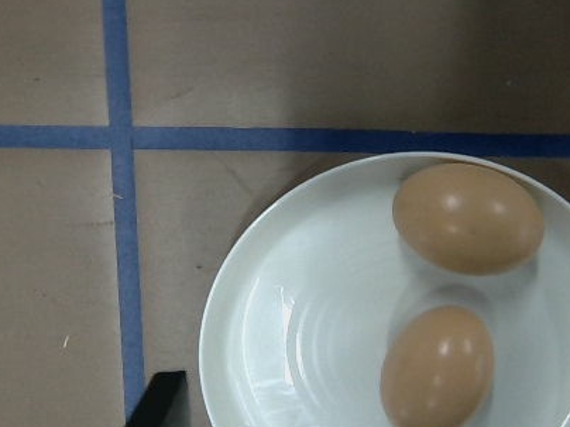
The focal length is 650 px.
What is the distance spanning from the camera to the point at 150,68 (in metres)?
0.271

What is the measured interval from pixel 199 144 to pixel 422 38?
0.102 m

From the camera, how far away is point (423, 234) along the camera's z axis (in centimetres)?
24.5

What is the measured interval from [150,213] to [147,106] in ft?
0.154

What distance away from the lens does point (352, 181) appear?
0.264 meters

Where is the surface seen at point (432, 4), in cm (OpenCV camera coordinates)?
(5.8, -8.3, 25.2)

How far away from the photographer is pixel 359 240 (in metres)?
0.277

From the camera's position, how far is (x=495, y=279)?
10.88 inches

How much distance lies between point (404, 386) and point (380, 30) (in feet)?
0.476

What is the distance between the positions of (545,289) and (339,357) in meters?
0.094

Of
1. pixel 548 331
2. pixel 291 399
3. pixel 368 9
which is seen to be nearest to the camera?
pixel 368 9

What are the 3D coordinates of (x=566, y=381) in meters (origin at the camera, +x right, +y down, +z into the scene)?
(0.124, 0.074, 0.284)

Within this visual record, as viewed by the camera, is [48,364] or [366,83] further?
[48,364]

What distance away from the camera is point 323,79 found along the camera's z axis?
265mm

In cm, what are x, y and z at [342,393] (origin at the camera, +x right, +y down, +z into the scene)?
(2.6, 8.2, 29.9)

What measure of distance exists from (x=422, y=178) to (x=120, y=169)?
0.129m

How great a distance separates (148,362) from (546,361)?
0.587 feet

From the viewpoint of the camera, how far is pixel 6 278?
0.304 metres

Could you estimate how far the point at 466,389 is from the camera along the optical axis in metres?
0.267

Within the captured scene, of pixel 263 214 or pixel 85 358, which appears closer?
pixel 263 214

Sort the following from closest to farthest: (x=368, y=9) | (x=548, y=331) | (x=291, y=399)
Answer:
(x=368, y=9)
(x=548, y=331)
(x=291, y=399)

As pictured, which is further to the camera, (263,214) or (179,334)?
(179,334)

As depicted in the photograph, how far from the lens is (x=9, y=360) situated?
31.6 cm
